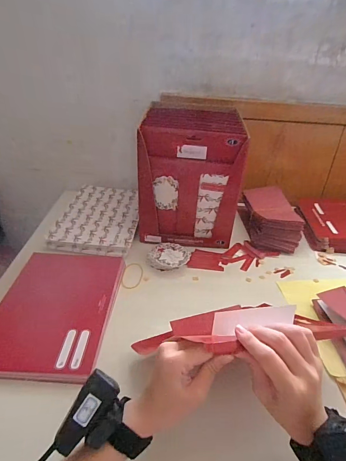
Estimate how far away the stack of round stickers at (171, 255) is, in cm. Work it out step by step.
Opposite edges: (147, 256), (191, 256)
True size: about 8.9 cm
Size in the image = 191 - 147 = 44 px
Focal length: about 310 px
Distance = focal length * true size / size in the image = 310 * 8.9 / 44 = 62.7 cm
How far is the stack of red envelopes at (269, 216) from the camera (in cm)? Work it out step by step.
Opposite edges: (273, 186), (273, 252)
True size: about 15.8 cm
Size in the image = 252 - 186 = 66 px
Distance = focal length * true size / size in the image = 310 * 15.8 / 66 = 74.2 cm
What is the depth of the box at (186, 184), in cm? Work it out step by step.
Opposite edges: (193, 107), (193, 246)
True size: about 28.9 cm
Size in the image = 246 - 107 = 139 px
Distance = focal length * true size / size in the image = 310 * 28.9 / 139 = 64.5 cm
